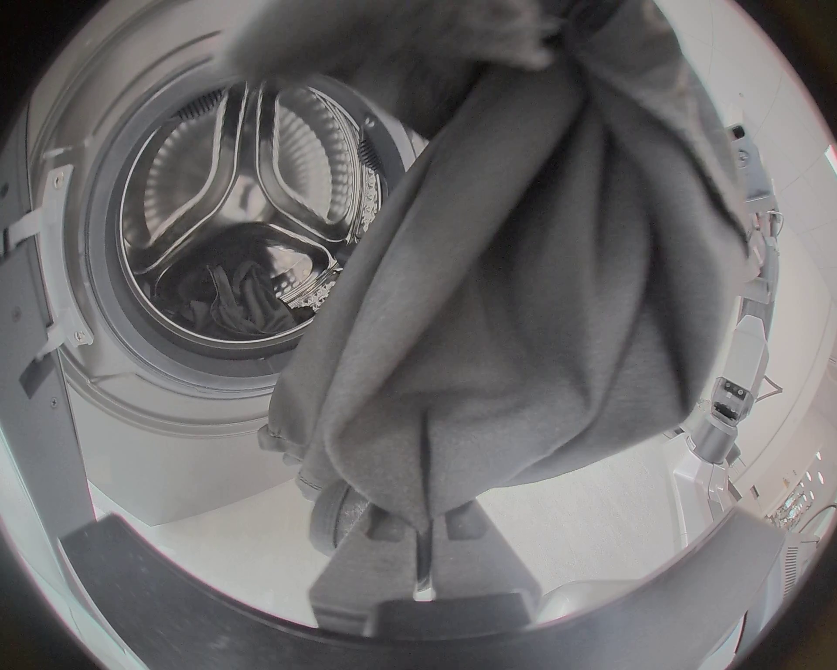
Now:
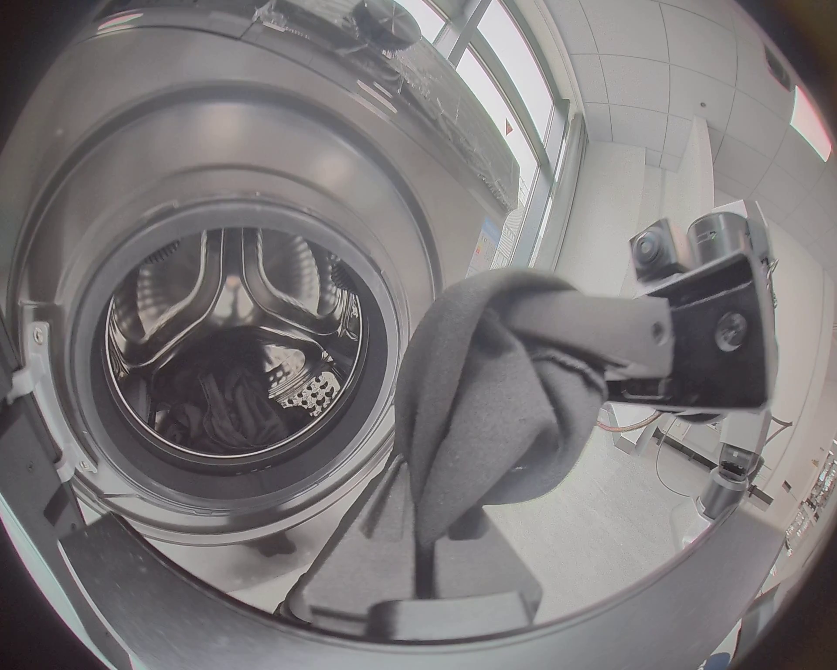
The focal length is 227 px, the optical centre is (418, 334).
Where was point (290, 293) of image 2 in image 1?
[301, 194]
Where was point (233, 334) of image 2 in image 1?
[242, 232]
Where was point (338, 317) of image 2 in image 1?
[348, 223]
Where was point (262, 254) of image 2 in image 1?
[276, 149]
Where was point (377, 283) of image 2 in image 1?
[406, 150]
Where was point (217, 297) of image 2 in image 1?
[229, 193]
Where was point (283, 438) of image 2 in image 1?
[292, 328]
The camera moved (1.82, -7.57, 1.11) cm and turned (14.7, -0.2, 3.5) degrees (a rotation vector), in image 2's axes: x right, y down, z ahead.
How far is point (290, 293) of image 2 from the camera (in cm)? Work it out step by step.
Match in image 1: (301, 194)
Lens distortion: too large to triangulate
Estimated depth ≈ 41.4 cm
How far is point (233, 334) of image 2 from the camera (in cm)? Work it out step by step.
Match in image 1: (242, 232)
Lens distortion: too large to triangulate
Estimated depth ≈ 34.3 cm
